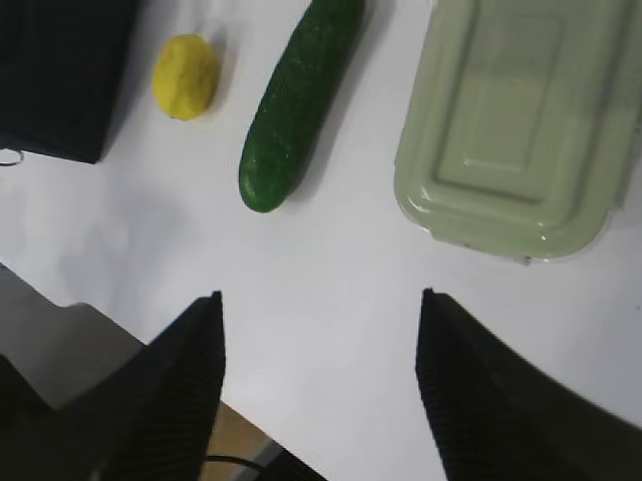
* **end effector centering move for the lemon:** 99 mm to the left, 20 mm up
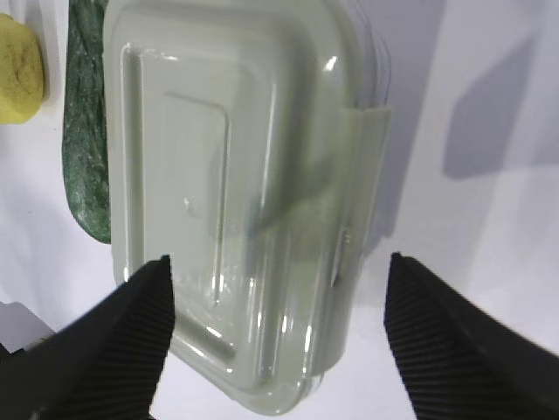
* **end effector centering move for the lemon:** 160 mm to the left, 23 mm up
